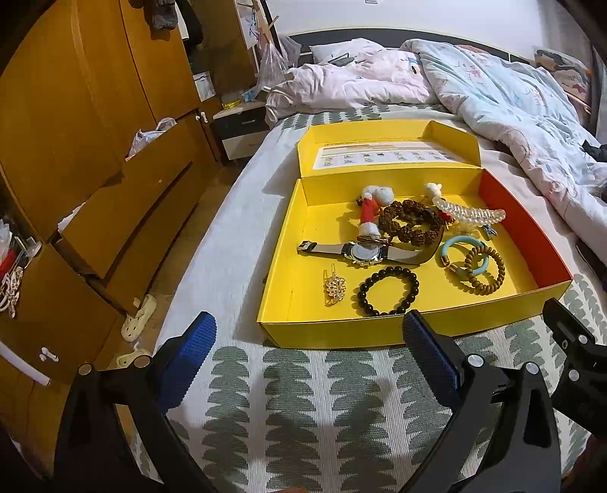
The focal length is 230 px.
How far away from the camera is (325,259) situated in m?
0.294

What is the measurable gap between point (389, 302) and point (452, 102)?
0.835 metres

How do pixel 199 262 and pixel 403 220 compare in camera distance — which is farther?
pixel 199 262

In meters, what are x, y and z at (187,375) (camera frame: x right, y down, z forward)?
(-0.044, 0.048, 0.071)

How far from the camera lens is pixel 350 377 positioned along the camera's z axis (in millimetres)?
194

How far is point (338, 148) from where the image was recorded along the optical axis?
0.485 m

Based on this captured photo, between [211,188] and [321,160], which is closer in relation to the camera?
[321,160]

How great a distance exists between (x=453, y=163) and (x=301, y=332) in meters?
0.359

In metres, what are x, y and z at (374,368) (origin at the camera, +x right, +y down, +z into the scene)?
(0.067, 0.116, 0.197)

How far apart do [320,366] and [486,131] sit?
0.713 metres

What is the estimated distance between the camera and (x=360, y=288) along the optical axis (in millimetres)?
243

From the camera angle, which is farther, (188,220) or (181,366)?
(188,220)

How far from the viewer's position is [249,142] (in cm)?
146.7

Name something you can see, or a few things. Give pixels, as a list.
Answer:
- knobbly dark brown seed bracelet [410,222]
- black round-bead bracelet [388,290]
- pale blue bangle [452,248]
- olive-brown wooden bead bracelet [480,269]
- clear pearly bead strand [470,213]
- wardrobe [76,133]

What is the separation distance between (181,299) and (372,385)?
0.923ft

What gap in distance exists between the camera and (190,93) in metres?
1.109

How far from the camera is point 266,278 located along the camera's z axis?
285 mm

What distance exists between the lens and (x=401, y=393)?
172 mm
